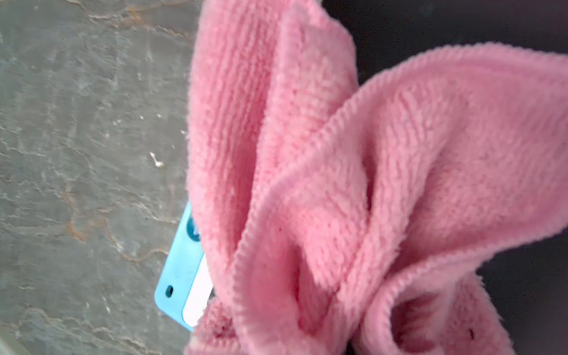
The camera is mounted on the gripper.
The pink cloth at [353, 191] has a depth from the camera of 71 millimetres.
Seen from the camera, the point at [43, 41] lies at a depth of 175 millimetres.
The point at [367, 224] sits 72 millimetres from the camera.
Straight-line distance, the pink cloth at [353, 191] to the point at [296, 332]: 35 millimetres.
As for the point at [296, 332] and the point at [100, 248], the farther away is the point at [100, 248].
